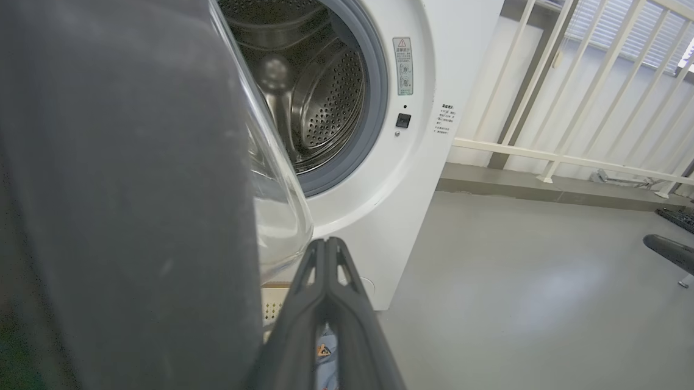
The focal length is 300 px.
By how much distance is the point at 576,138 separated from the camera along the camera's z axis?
1.387 meters

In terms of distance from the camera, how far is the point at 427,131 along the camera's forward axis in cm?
45.9

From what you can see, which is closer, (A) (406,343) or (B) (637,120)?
(A) (406,343)

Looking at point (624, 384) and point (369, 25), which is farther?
point (624, 384)

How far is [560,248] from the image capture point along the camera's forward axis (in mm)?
1106

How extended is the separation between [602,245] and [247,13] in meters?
1.443

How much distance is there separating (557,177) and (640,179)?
1.521 ft

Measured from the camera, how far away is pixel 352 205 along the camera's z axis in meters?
0.515

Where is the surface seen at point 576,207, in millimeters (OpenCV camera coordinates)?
(1126, 61, 1505)

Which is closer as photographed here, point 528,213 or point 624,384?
point 624,384

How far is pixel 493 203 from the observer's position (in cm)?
133.2

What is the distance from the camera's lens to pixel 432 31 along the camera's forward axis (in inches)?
15.31

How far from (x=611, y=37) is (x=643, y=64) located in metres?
0.208

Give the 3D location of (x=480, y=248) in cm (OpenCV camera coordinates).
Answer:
(43.8, 17.4, 101.1)

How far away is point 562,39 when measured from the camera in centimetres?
115.7

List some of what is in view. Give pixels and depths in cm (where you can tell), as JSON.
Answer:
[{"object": "door", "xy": [98, 195]}, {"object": "white railing", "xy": [555, 103], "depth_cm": 128.2}]

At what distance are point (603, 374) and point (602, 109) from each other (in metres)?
1.150

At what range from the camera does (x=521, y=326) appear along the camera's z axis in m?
0.750
